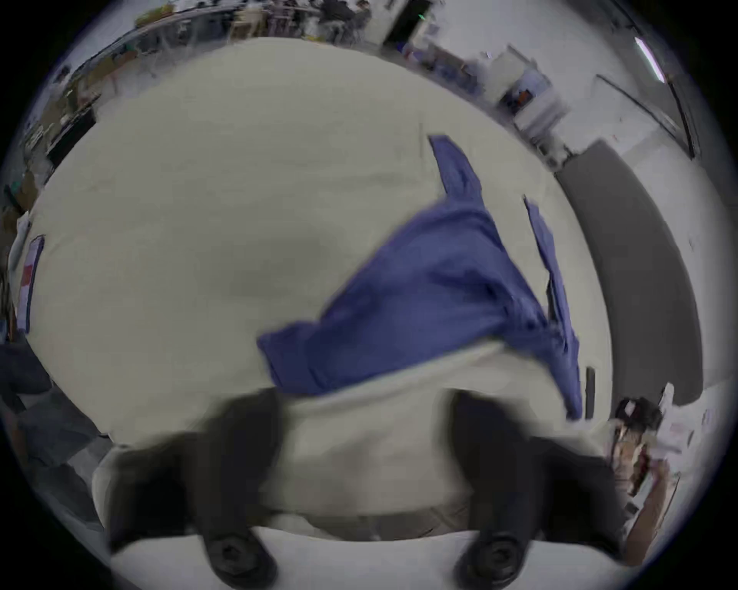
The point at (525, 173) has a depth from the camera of 691 mm.
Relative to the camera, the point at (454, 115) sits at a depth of 604 mm.
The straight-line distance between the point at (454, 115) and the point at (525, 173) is 396 mm.
